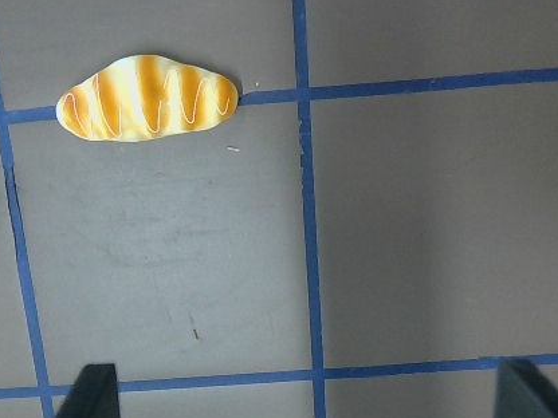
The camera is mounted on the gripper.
How far back from the lens is pixel (x=168, y=243)? Give it in mm. Roughly is fine.

516mm

Please report the distance between the lens and pixel (x=274, y=316). Give it in mm. Roughly is fine.

532mm

How far off is pixel (x=180, y=403) from pixel (x=291, y=315)? Give it in mm. Roughly is fine.

128mm

From the camera's point of view, is pixel (x=0, y=196) more than 360mm away?

yes

